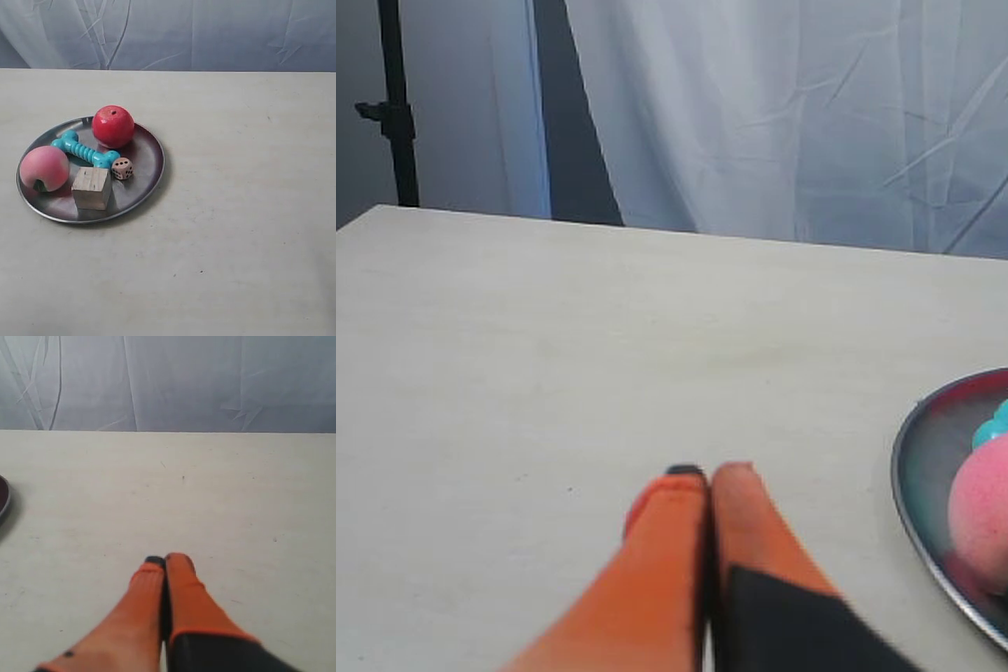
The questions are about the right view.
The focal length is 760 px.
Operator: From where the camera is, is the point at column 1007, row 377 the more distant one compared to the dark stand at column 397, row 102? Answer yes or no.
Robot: No.
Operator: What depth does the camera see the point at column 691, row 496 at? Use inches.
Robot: 4.0
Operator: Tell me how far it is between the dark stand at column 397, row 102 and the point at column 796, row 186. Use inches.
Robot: 16.9
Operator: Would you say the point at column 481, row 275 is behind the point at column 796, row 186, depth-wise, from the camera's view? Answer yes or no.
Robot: No.
